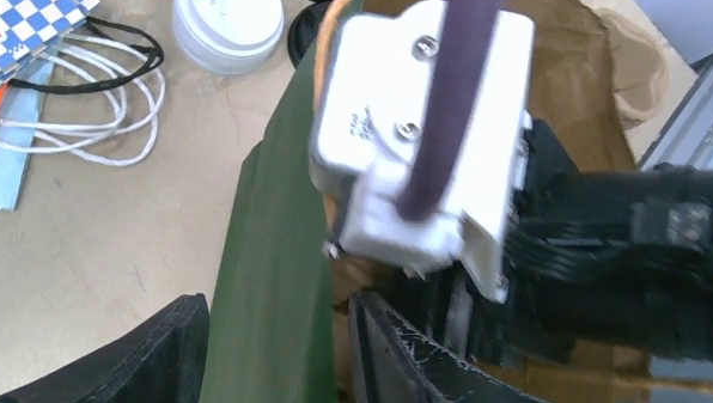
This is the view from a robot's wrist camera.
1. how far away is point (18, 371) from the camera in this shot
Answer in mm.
332 mm
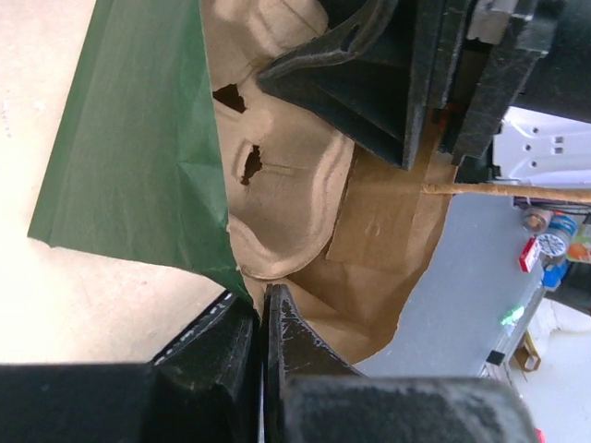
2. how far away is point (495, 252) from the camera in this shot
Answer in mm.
777 mm
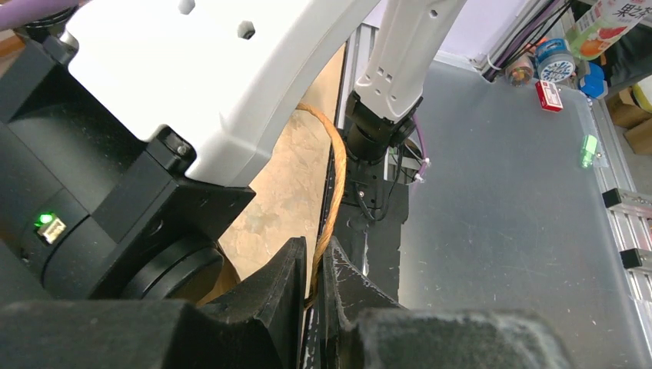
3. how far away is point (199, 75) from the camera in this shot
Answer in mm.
87 mm
